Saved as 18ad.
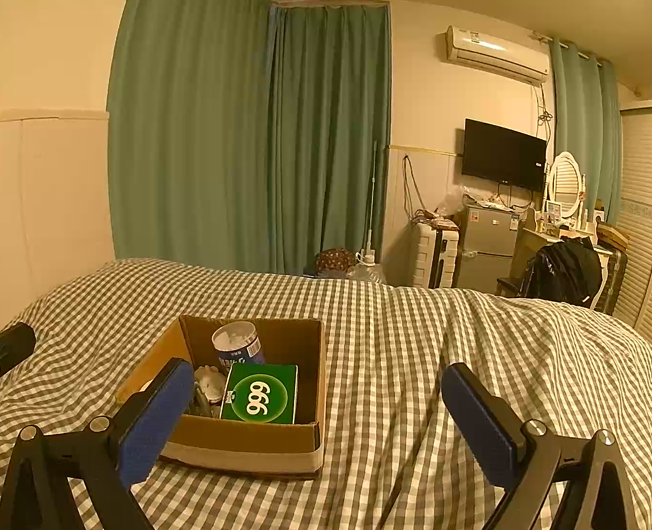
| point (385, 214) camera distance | 2.24 meters |
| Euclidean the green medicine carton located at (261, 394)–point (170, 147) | 1.18 meters |
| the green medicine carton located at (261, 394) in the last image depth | 0.28 meters |
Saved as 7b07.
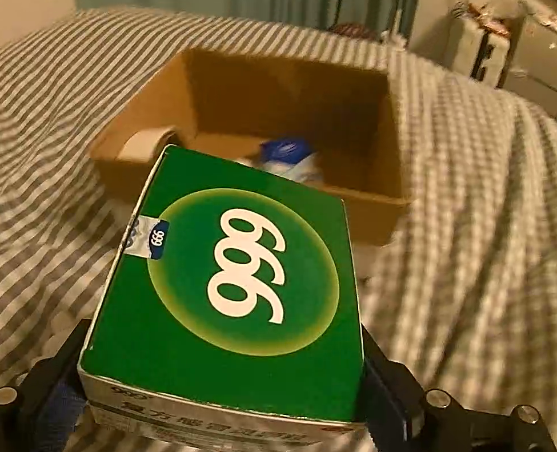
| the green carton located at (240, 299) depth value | 0.10 meters |
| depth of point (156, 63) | 0.51 meters |
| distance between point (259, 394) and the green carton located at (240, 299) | 0.03 meters |
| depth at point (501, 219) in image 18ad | 1.71 meters |
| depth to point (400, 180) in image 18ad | 2.14 meters |
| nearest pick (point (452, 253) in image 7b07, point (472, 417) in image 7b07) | point (472, 417) in image 7b07 |
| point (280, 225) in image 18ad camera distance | 2.38 meters |
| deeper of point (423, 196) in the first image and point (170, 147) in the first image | point (423, 196) in the first image |
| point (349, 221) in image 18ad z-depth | 2.40 meters |
